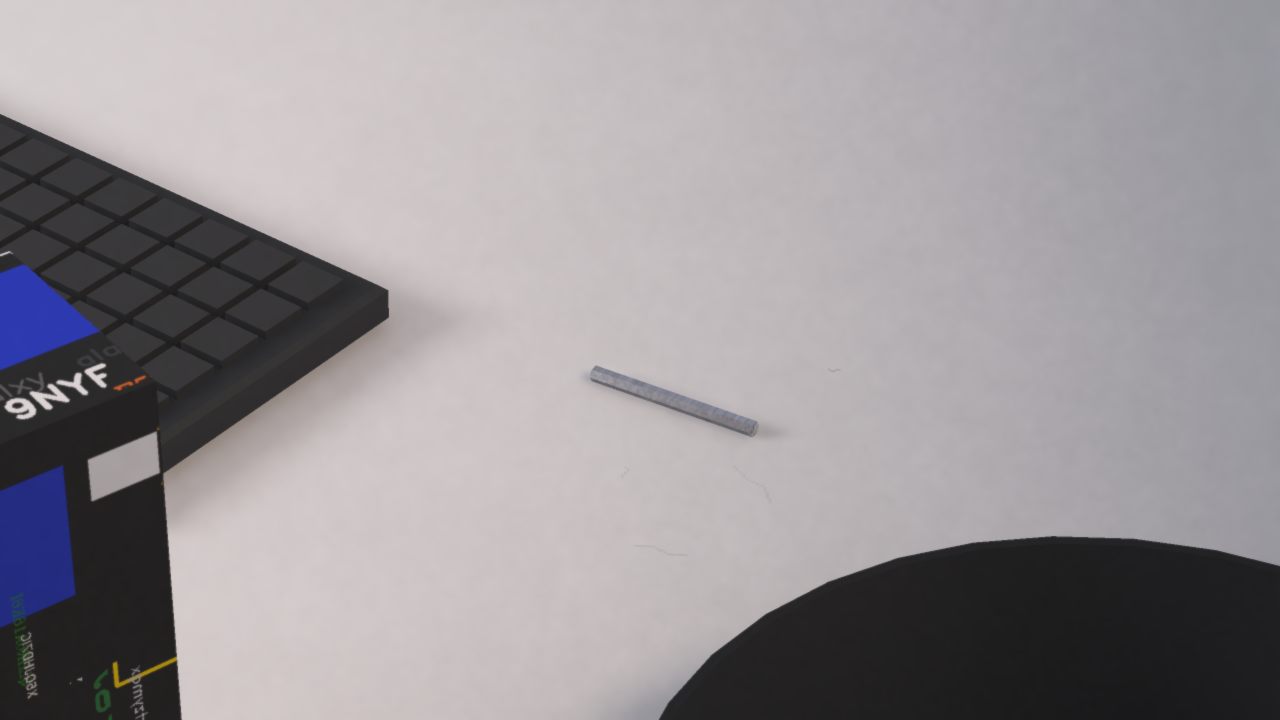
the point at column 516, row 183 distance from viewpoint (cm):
103.0
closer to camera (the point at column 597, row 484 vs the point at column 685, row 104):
point at column 597, row 484
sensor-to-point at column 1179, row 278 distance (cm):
99.5
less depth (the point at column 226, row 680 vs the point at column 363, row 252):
point at column 226, row 680
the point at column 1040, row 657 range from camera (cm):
81.4
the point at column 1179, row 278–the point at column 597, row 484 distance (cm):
21.4
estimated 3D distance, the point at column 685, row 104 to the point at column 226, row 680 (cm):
32.4
